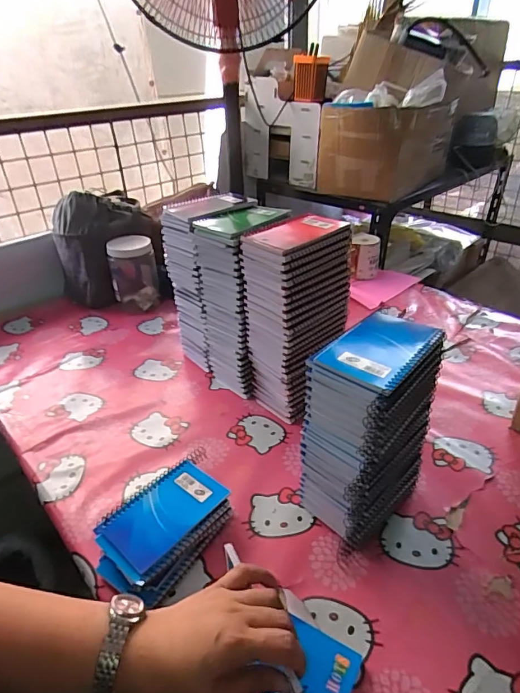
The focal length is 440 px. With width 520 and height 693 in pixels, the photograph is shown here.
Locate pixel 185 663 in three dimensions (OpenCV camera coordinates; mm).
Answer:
(-52, 222, 309)

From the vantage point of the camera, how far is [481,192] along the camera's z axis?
170.5cm

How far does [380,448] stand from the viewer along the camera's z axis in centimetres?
42.3

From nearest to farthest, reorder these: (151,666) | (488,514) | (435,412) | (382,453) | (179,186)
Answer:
(151,666) < (382,453) < (488,514) < (435,412) < (179,186)

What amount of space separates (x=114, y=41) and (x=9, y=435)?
5.544 feet

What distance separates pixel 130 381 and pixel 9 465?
20.29 inches

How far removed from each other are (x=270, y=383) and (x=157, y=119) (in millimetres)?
883

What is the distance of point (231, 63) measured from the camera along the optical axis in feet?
3.06

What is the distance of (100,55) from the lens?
5.873ft

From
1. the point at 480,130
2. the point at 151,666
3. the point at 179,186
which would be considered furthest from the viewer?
the point at 480,130

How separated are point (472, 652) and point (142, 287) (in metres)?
0.87

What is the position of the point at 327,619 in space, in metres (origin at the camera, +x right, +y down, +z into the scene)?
(0.068, 0.275, 0.443)

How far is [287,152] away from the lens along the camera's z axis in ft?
4.30

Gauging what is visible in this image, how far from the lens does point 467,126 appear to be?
1.40m

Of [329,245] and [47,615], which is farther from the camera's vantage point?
[329,245]

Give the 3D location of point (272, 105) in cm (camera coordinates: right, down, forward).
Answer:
(3.6, -69.4, 126.2)

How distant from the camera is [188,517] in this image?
1.643 ft

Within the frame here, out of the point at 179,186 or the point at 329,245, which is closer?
the point at 329,245

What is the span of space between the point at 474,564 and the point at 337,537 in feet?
0.49

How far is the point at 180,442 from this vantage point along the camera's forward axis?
26.00 inches

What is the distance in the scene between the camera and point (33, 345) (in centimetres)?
91.3

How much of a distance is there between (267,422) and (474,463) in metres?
0.30

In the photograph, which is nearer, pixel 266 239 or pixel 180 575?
pixel 180 575
